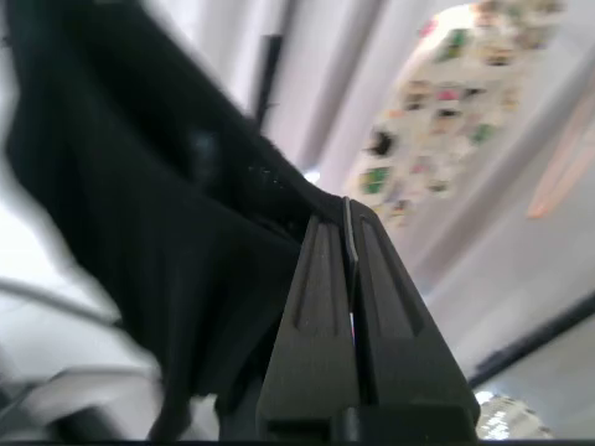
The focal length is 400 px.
Operator: camera to the surface at <140, 377> distance pls
Answer in inches.
Robot: 30.9 in from the camera.
Operator: what depth is the surface at <45, 268> at
Answer in inches.
Robot: Depth: 44.5 in.
Operator: which is nearer, the surface at <480, 269> or the surface at <512, 131>
Robot: Looks like the surface at <512, 131>.
Operator: checking depth order, the surface at <206, 48> or the surface at <388, 39> nearer the camera?
Robot: Closer: the surface at <388, 39>
Operator: How far off is the surface at <562, 244> from whoever took this picture in inches?
Robot: Its depth is about 35.2 in.
Operator: How far does the surface at <206, 48> sit from the surface at <512, 131> in inches?
Robot: approx 46.4 in
